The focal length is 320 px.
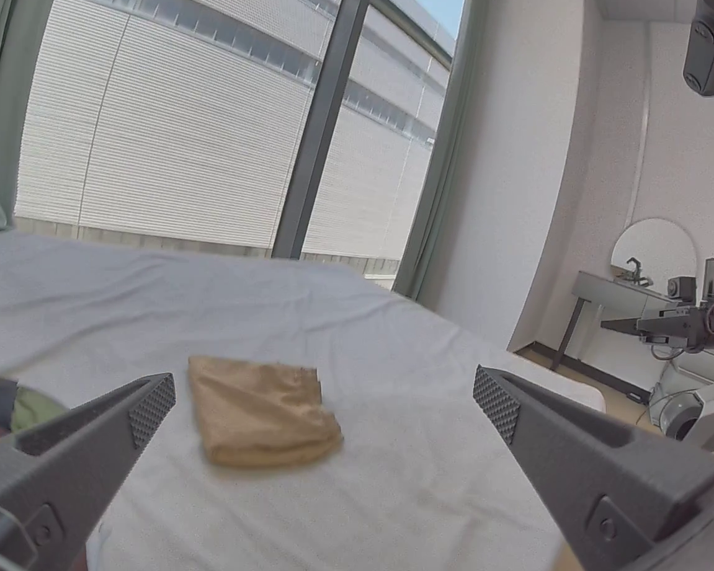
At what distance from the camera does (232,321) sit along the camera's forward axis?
840mm

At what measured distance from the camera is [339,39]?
1.402 metres

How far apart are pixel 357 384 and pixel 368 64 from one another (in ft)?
5.789

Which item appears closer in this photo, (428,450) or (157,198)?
(428,450)

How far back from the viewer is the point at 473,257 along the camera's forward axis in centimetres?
218.6

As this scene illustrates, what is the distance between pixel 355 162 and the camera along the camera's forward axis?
1.811 metres

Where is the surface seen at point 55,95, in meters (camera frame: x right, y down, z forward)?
(-1.078, -0.627, 0.707)

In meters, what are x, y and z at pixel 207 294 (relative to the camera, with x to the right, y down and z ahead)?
(-0.460, 0.039, 0.942)

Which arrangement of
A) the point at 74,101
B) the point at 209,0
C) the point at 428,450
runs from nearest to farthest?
the point at 428,450 → the point at 74,101 → the point at 209,0

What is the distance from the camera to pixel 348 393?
715 mm

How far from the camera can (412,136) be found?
2072mm

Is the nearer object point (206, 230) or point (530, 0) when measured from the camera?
point (206, 230)

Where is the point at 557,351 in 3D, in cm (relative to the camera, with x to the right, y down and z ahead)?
(151.2, 54.8, 227.9)

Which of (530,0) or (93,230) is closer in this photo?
(93,230)

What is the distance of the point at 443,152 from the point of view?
2063mm

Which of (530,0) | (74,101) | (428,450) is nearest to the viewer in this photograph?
(428,450)

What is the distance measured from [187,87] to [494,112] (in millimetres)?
1973

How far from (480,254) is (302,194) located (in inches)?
50.45

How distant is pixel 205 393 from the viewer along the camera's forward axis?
507 millimetres

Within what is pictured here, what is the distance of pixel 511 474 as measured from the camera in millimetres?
582

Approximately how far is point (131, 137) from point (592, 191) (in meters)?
3.038

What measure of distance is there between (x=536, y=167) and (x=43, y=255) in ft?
8.247

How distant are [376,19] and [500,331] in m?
2.162
